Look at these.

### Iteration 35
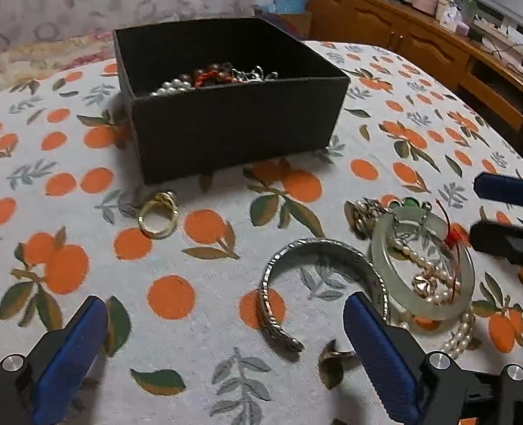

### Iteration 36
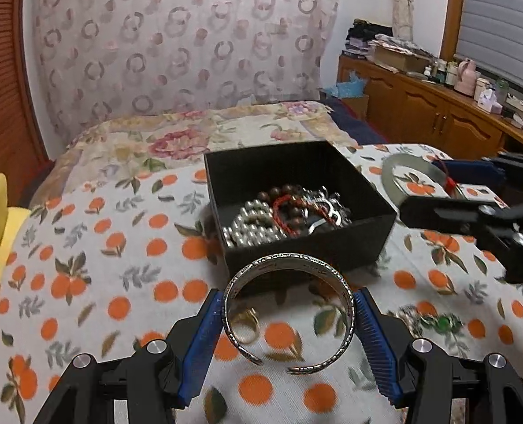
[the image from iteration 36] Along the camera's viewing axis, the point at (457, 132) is 113 centimetres out.
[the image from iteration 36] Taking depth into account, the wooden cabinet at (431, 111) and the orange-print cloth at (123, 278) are 166 centimetres apart.
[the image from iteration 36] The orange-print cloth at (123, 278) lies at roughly 21 centimetres from the camera.
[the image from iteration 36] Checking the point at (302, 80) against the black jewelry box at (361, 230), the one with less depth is the black jewelry box at (361, 230).
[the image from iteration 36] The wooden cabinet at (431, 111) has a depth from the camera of 127 centimetres.
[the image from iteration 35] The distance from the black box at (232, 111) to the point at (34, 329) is 15 centimetres.
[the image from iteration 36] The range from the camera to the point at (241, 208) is 27 centimetres.
